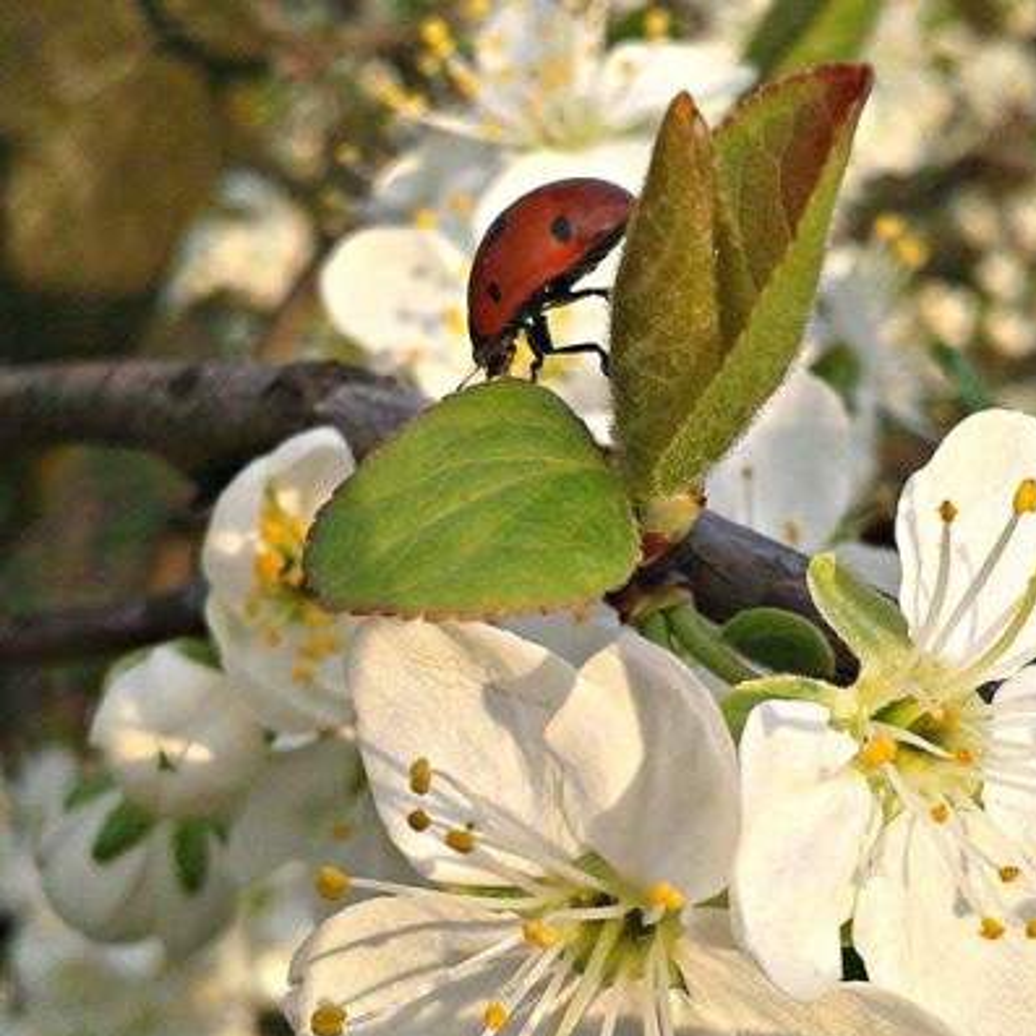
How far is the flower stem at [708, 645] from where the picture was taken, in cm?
The flower stem at [708, 645] sits about 9cm away.
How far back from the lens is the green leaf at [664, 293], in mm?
82mm from the camera.
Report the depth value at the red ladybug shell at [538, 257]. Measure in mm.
The depth is 97mm.
